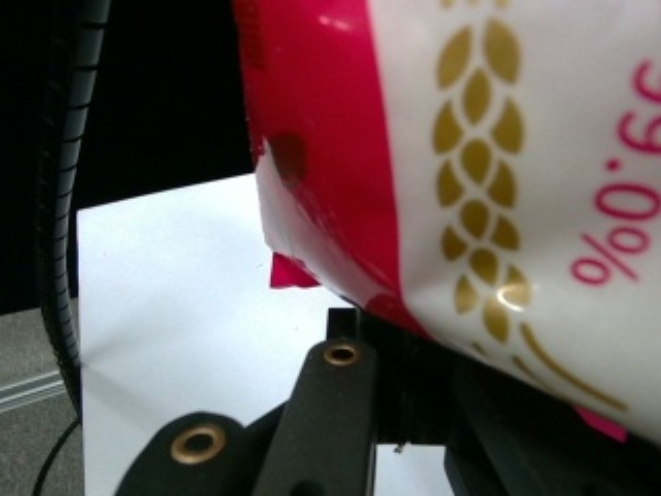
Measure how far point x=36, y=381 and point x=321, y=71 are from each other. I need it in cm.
approx. 127.2 cm
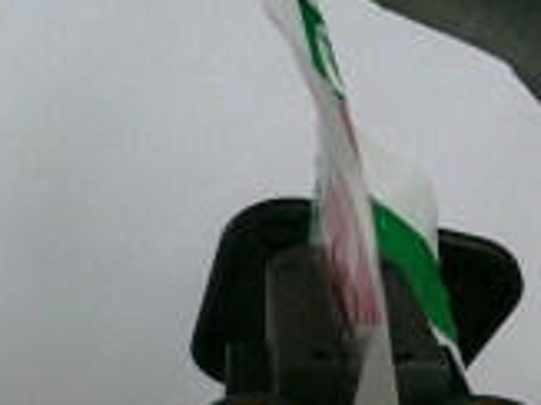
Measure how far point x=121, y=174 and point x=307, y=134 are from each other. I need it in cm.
approx. 9.8 cm
